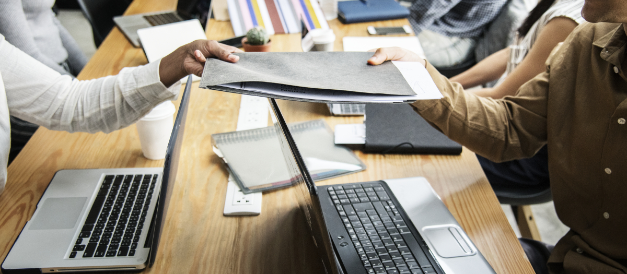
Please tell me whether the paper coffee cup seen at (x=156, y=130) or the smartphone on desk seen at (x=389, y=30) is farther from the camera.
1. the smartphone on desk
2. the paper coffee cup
1
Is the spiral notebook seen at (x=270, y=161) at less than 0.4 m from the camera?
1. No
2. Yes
1
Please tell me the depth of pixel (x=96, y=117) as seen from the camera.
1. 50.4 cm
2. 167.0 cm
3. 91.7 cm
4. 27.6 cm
3
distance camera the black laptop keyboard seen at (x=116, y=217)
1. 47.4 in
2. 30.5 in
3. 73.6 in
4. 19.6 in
2
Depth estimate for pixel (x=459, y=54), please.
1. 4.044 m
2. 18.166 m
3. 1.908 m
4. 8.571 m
3
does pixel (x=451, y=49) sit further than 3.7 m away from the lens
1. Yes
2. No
2
